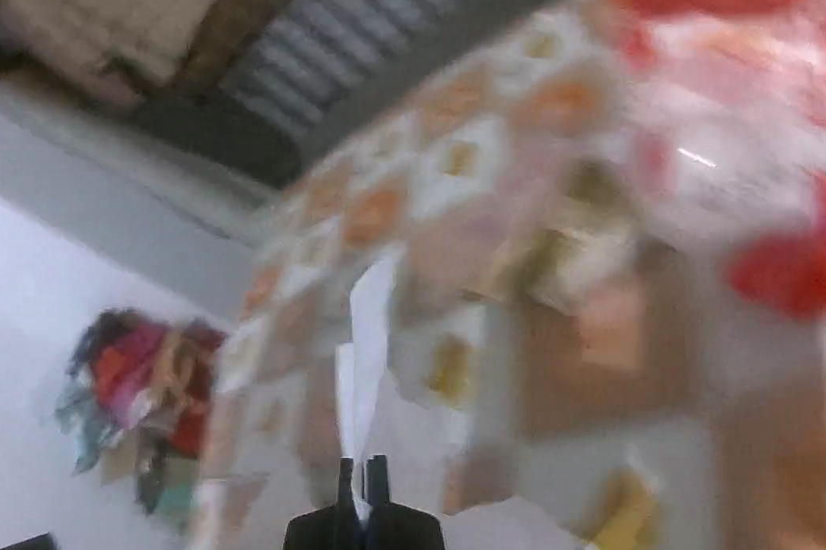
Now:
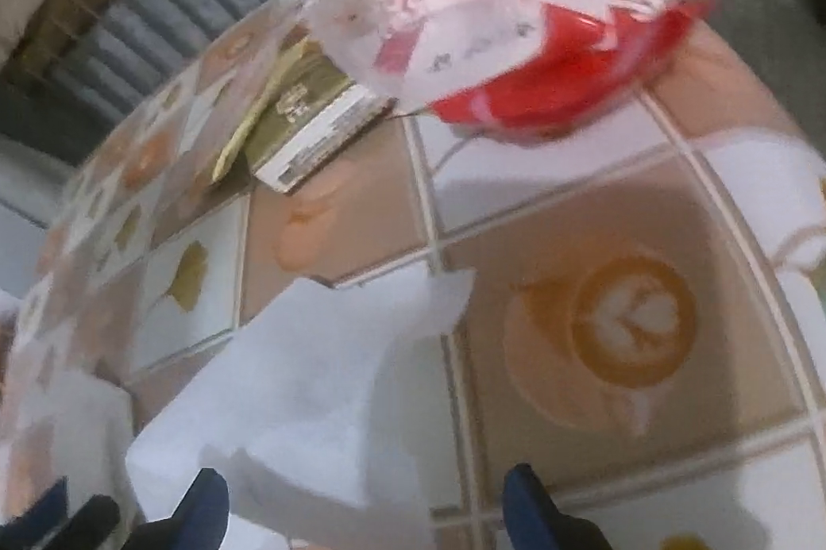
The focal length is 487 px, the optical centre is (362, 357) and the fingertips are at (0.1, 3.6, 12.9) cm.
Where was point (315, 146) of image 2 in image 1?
[591, 271]
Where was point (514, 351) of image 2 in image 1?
[766, 514]
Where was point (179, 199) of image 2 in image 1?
[431, 283]
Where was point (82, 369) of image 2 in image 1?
[325, 433]
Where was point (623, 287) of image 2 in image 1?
out of view
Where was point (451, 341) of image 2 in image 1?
[719, 496]
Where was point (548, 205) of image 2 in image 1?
[805, 385]
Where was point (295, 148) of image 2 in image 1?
[574, 271]
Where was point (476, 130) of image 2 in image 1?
[742, 285]
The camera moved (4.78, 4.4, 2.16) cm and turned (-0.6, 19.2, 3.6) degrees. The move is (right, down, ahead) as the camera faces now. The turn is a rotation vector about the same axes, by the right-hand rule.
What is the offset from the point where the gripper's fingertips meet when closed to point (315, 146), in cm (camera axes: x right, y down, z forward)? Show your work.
Match in image 1: (591, 271)
Lens distortion: large, but it has little effect on this depth
Corrected for the turn = (591, 271) rotated by (0.6, -19.2, -3.6) degrees = (408, 265)
Shift in y = 265 - 146 = 119 px
Pixels from centre = 265 - 357 = -92 px
Depth = (focal length * move down - pixels from centre * move ahead) / shift = (487 * 4.4 - (-92) * 2.16) / 119 = (2142.8 - (-198.72)) / 119 = 2341.52 / 119 = 19.7 cm
Right of the camera ≈ -2.0 cm
Down from the camera ≈ -9.2 cm
From the fingertips = (right, down, depth) - fingertips = (-2.0, -9.2, 19.7) - (0.1, 3.6, 12.9) = (-2.1, -12.8, 6.8) cm
Would the fingertips close on that exact spot? no
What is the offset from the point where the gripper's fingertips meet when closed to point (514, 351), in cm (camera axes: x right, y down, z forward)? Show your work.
Match in image 1: (766, 514)
Lens distortion: too large to triangulate
Depth by eye ≈ 12.1 cm
Right of the camera = (x - centre x) * depth / focal length = (514 - 362) * 12.1 / 487 = 3.8 cm
Down from the camera = (y - centre y) * depth / focal length = (351 - 357) * 12.1 / 487 = -0.1 cm
From the fingertips = (right, down, depth) - fingertips = (3.8, -0.1, 12.1) - (0.1, 3.6, 12.9) = (3.7, -3.7, -0.8) cm
Would the fingertips close on that exact spot? no
